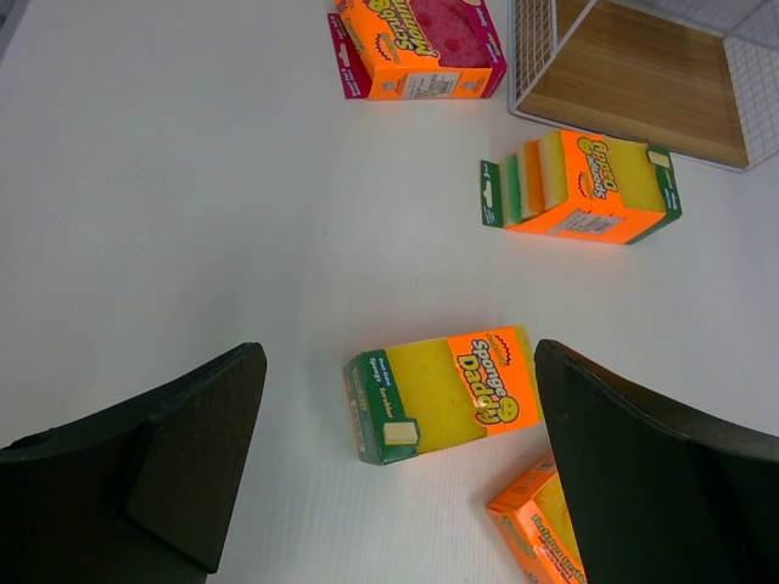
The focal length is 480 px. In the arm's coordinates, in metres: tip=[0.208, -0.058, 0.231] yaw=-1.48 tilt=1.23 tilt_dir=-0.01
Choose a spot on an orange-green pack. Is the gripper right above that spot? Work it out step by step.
Orange-green pack: at (436, 394)
Going straight down, the gripper lands at: (321, 416)
Offset right in the image: about 0.066 m
Offset up in the image: about 0.010 m
Image right, in the arm's axes = (cos(yaw), sin(yaw)) = (cos(-1.48), sin(-1.48)) = (0.091, -0.996)
Image up, in the arm's axes = (-sin(yaw), cos(yaw)) = (0.996, 0.091)
Move = offset right * image right + offset up * image up = 0.066 * (0.091, -0.996) + 0.010 * (0.996, 0.091) = (0.016, -0.065) m
Target = tip + move = (0.208, -0.058) + (0.016, -0.065) = (0.224, -0.123) m
Length of the move = sqrt(0.016^2 + (-0.065)^2) = 0.067 m
Lined up (within 0.02 m)? 0.067 >= 0.02, so no
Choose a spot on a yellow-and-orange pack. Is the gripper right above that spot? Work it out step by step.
Yellow-and-orange pack: at (531, 517)
Going straight down, the gripper lands at: (321, 416)
Offset right in the image: about 0.142 m
Offset up in the image: about -0.068 m
Image right, in the arm's axes = (cos(yaw), sin(yaw)) = (cos(-1.48), sin(-1.48)) = (0.091, -0.996)
Image up, in the arm's axes = (-sin(yaw), cos(yaw)) = (0.996, 0.091)
Move = offset right * image right + offset up * image up = 0.142 * (0.091, -0.996) + (-0.068) * (0.996, 0.091) = (-0.055, -0.148) m
Target = tip + move = (0.208, -0.058) + (-0.055, -0.148) = (0.153, -0.206) m
Length of the move = sqrt((-0.055)^2 + (-0.148)^2) = 0.158 m
Lined up (within 0.02 m)? 0.158 >= 0.02, so no
